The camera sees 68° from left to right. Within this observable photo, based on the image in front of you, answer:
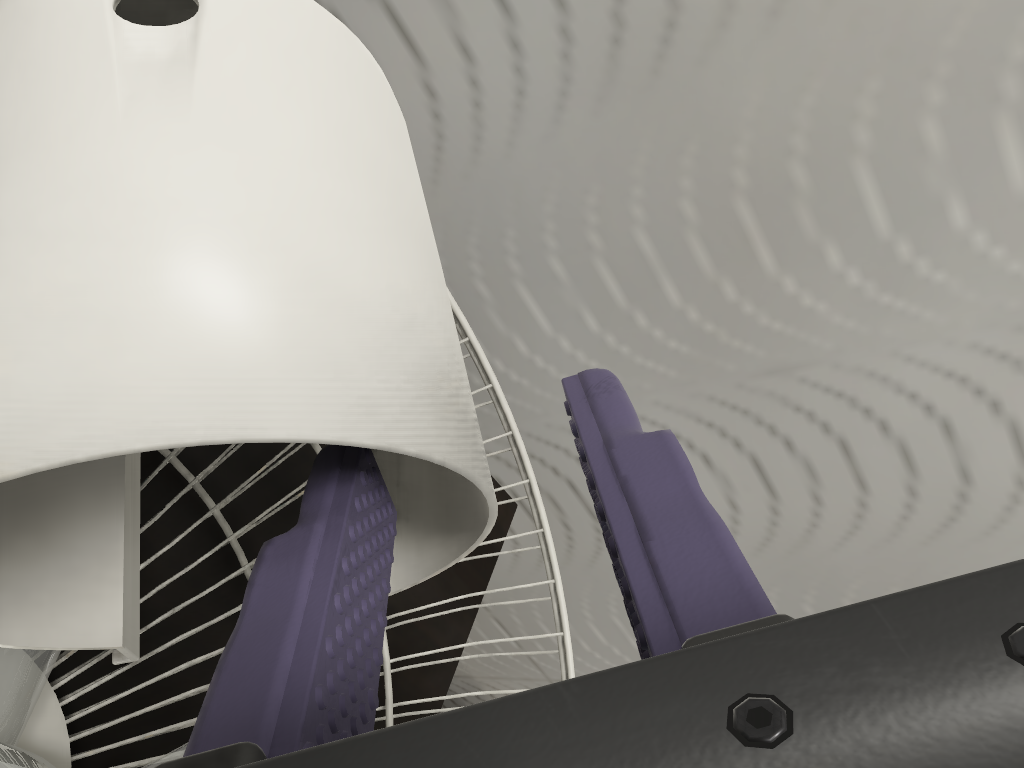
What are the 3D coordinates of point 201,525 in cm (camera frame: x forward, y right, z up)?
(25.4, -10.4, -4.7)

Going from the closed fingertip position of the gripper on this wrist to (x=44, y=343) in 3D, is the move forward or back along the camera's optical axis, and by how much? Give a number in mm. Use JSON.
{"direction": "back", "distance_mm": 45}

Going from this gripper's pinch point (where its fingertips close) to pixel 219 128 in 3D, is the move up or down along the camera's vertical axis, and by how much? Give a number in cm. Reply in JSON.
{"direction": "up", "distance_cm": 5.7}

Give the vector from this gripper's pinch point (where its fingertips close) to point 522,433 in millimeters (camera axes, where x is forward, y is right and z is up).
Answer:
(338, 14, -19)

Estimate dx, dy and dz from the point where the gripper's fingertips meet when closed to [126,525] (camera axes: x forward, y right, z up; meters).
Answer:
(0.041, -0.091, -0.023)

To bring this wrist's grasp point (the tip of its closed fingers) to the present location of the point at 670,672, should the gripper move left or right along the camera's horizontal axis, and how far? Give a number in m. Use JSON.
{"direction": "right", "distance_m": 0.020}

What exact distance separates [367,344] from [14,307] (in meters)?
0.051

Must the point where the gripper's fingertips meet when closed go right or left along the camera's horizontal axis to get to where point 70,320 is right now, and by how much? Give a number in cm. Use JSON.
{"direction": "left", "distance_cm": 5.6}

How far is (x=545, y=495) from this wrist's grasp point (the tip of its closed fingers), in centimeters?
38.0

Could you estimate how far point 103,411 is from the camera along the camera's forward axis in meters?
0.101

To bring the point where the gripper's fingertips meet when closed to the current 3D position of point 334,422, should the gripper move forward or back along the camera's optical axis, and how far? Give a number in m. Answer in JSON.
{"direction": "back", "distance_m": 0.040}

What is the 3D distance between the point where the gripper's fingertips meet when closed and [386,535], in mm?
25

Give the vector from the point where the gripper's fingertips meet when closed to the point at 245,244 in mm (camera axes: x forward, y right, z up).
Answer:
(-31, -35, 35)

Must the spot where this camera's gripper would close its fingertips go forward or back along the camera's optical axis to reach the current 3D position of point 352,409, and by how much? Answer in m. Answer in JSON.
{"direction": "back", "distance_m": 0.037}

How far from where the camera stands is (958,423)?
36.9cm

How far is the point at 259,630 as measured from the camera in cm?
10.1

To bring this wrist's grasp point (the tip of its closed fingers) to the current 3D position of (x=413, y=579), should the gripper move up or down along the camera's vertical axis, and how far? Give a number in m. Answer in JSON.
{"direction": "down", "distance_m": 0.035}

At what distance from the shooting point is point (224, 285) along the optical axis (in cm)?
11.5

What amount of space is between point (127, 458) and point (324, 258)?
0.110m

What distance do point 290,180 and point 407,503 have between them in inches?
3.59
